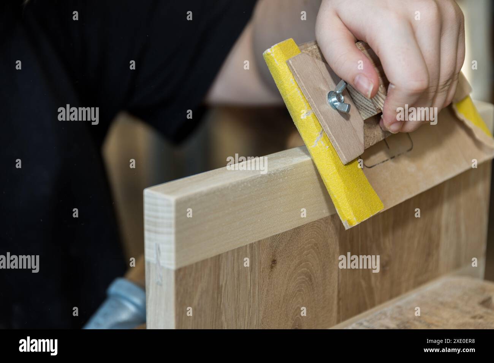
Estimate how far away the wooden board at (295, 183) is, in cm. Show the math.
Edges: (144, 249), (493, 153)
Actual size ≈ 27.6 cm
Size in the image = √((493 − 144)² + (249 − 153)²) = 362 px
Focal length ≈ 510 px
Depth = focal length × actual size / size in the image = 510 × 27.6 / 362 = 38.9 cm
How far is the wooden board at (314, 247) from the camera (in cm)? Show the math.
Edges: (148, 320), (487, 221)
Actual size ≈ 32.2 cm
Size in the image = √((487 − 148)² + (320 − 221)²) = 353 px
Depth = focal length × actual size / size in the image = 510 × 32.2 / 353 = 46.5 cm
